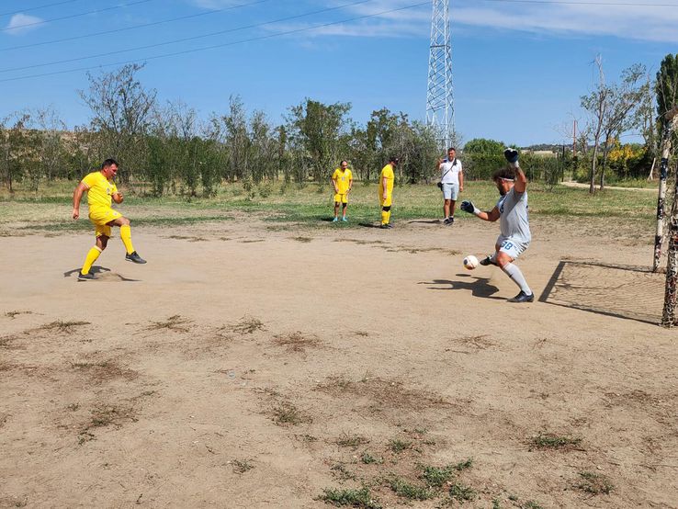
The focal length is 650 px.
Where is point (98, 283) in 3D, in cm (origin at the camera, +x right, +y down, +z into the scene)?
(-353, 42, 950)

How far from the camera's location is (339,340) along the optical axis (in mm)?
6352

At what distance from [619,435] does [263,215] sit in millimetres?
18585

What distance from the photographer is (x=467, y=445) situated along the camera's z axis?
4.02 meters

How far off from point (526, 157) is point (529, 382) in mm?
45428

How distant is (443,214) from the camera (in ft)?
70.6

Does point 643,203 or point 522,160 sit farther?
point 522,160

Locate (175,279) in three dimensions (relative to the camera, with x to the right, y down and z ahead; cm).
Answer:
(-246, 38, 976)

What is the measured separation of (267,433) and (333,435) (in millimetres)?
428

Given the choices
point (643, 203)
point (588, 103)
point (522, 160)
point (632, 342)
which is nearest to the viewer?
point (632, 342)

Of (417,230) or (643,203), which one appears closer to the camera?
(417,230)

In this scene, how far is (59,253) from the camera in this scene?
12.9m

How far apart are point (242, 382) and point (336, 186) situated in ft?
46.4

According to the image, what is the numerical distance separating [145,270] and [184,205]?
56.4 ft

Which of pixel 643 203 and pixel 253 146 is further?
pixel 253 146

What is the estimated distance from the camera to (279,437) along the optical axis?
162 inches

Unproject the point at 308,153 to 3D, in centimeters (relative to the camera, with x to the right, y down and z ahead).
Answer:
(-223, -727, 4681)

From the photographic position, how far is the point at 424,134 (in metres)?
45.8

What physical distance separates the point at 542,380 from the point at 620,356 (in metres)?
1.13

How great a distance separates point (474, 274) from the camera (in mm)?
10328

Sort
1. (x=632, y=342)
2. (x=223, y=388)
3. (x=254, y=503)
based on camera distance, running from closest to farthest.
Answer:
(x=254, y=503), (x=223, y=388), (x=632, y=342)

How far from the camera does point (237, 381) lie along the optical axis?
5.15 meters

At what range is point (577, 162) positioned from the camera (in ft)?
191
